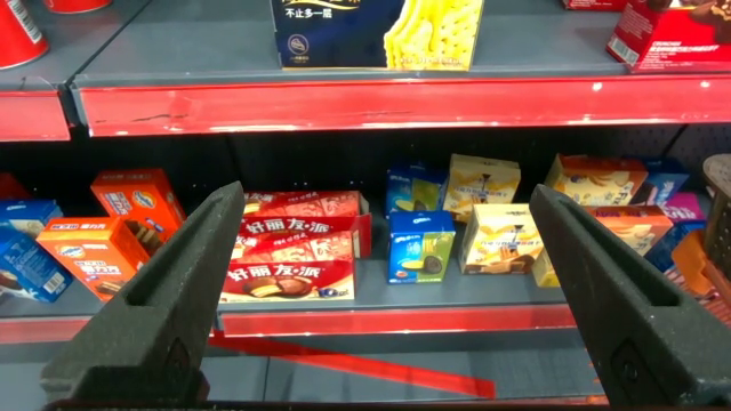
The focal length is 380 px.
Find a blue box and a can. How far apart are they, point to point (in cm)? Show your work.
Blue box: at (423, 228), depth ≈ 56.9 cm
Can: at (24, 45), depth ≈ 33.1 cm
Offset in the image plane ≈ 43.0 cm
Depth offset = 56.9 - 33.1 = 23.8 cm
Total distance = √(offset in the image plane² + depth offset²) = √(43.0² + 23.8²) = 49.1 cm
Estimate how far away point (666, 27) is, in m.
0.296
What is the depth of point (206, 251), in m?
0.091
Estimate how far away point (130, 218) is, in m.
0.620
